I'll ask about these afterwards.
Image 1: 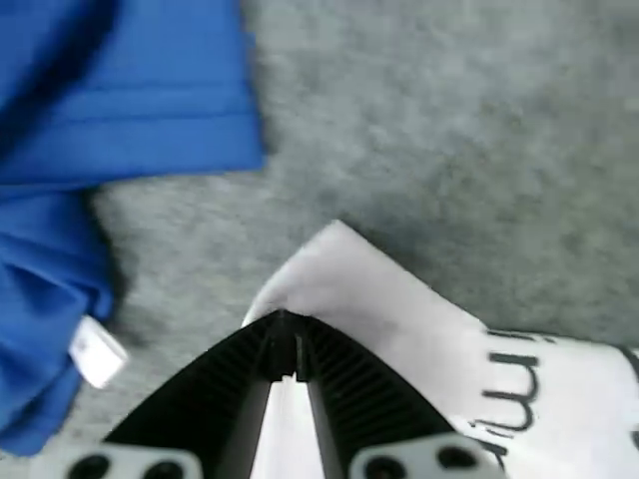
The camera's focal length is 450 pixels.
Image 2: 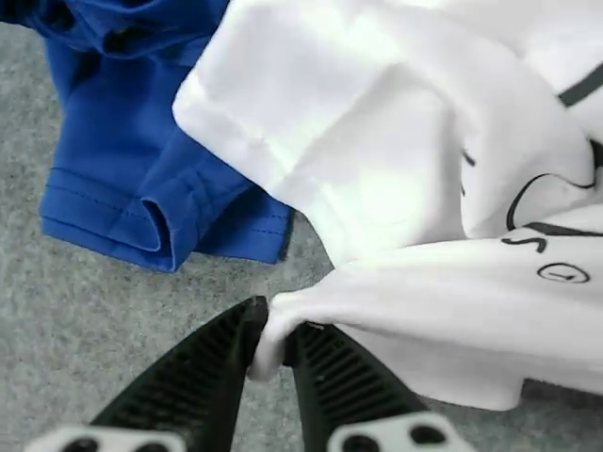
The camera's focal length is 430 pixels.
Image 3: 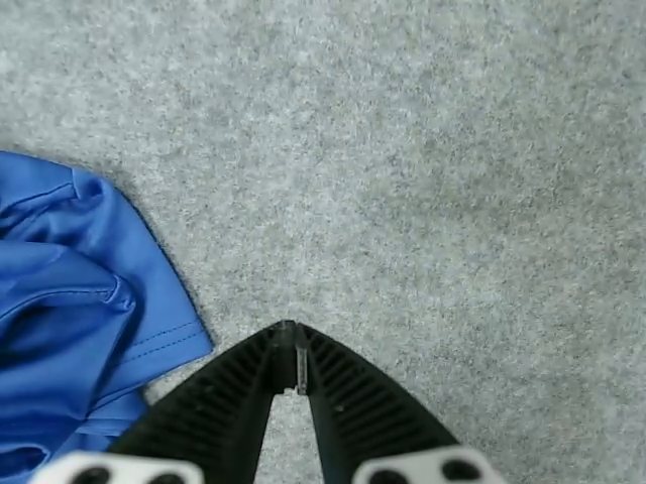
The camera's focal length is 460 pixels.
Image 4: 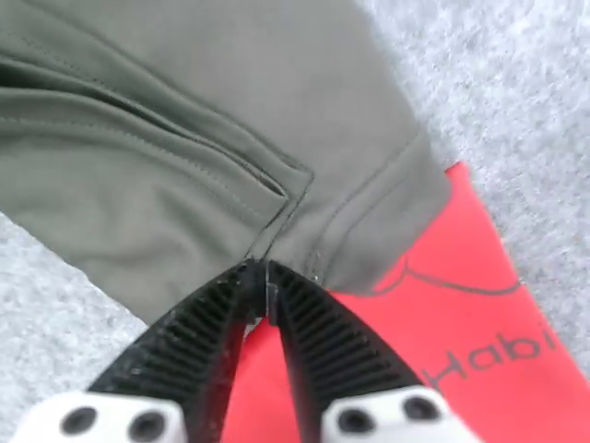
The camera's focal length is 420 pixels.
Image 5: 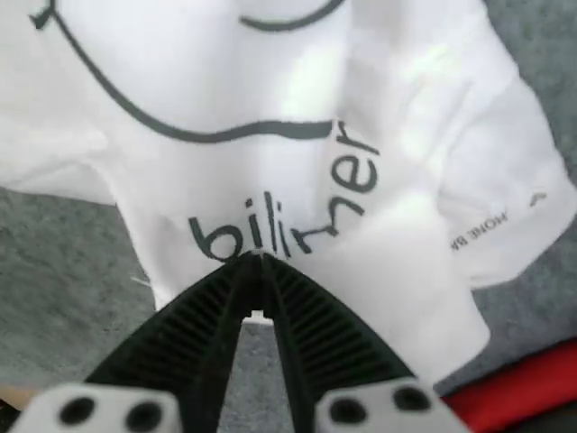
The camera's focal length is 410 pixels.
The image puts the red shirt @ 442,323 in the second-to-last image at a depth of 0.16 metres.
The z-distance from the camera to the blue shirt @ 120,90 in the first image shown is 0.09 metres.
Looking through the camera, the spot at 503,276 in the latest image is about 0.15 metres away.
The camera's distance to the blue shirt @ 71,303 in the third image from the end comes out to 0.17 metres.
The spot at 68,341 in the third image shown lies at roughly 0.17 metres from the camera.
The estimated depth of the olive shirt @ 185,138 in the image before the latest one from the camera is 0.14 metres.
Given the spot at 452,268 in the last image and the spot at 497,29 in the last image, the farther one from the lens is the spot at 452,268 in the last image.
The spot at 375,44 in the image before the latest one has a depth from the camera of 0.14 metres.
